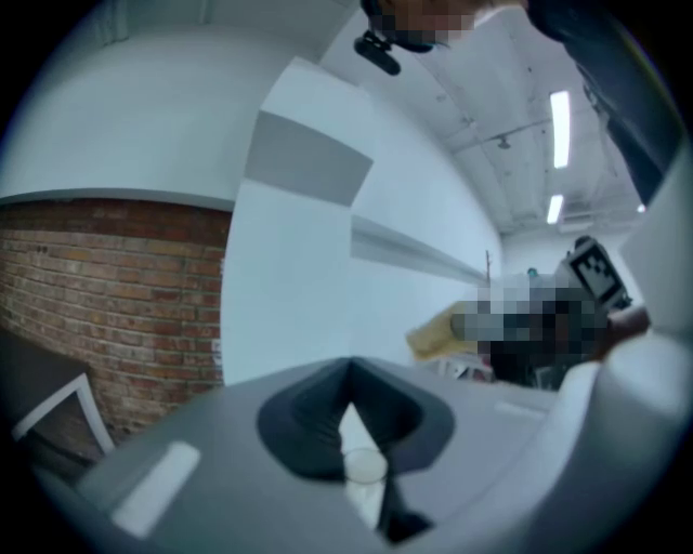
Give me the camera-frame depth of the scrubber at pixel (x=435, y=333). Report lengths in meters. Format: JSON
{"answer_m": 0.169}
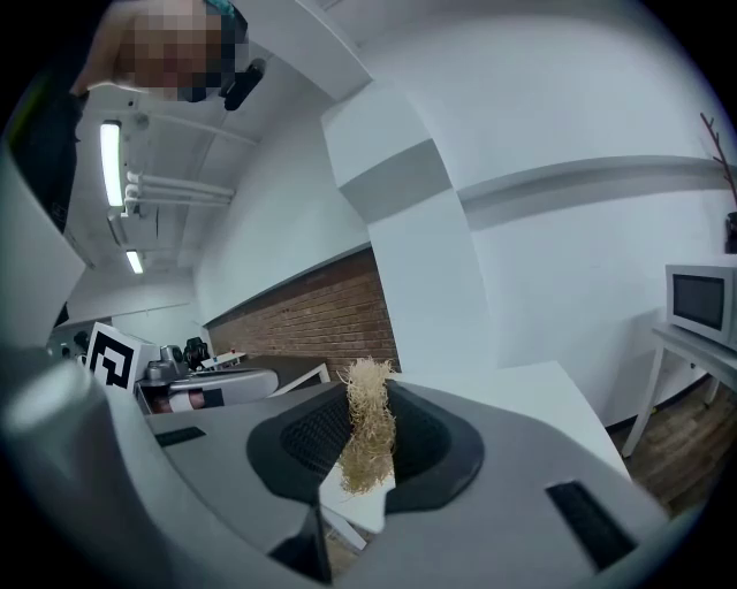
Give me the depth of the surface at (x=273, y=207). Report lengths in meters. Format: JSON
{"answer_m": 1.147}
